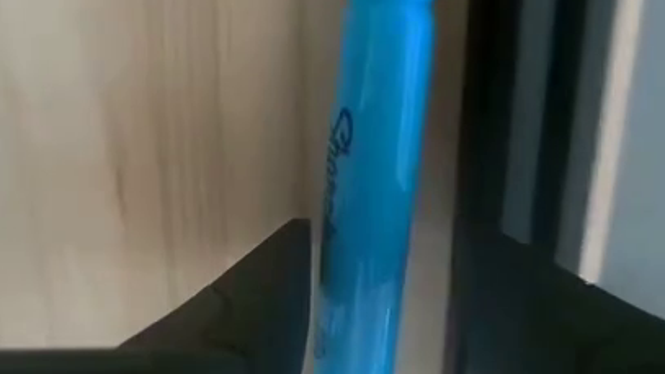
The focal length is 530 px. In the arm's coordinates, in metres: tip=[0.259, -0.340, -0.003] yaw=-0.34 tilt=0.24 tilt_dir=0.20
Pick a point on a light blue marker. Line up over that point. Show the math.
Light blue marker: at (381, 129)
Going straight down, the gripper lands at: (385, 238)
Offset right in the picture ~ -0.006 m
Offset up in the picture ~ 0.026 m
Picture right, in the arm's axes = (cos(yaw), sin(yaw)) = (cos(-0.34), sin(-0.34)) = (0.943, -0.333)
Picture up, in the arm's axes = (-sin(yaw), cos(yaw)) = (0.333, 0.943)
Move = offset right * picture right + offset up * picture up = -0.006 * (0.943, -0.333) + 0.026 * (0.333, 0.943) = (0.003, 0.027) m
New position = tip + move = (0.259, -0.340) + (0.003, 0.027) = (0.262, -0.313) m
Distance to move = sqrt(0.003**2 + 0.027**2) = 0.027 m
Lined up before moving (within 0.02 m)? 0.027 >= 0.02, so no
